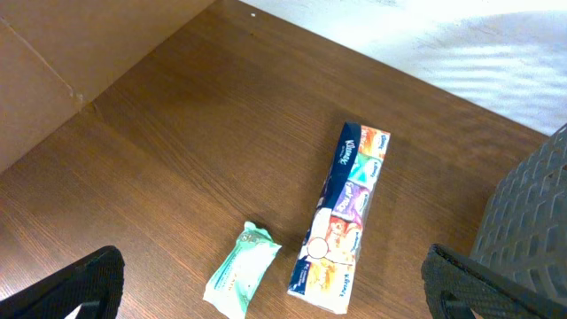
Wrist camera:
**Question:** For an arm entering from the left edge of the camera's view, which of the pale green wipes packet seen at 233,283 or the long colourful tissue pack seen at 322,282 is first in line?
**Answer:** the pale green wipes packet

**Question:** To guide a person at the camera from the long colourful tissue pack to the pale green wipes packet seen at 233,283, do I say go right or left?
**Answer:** left

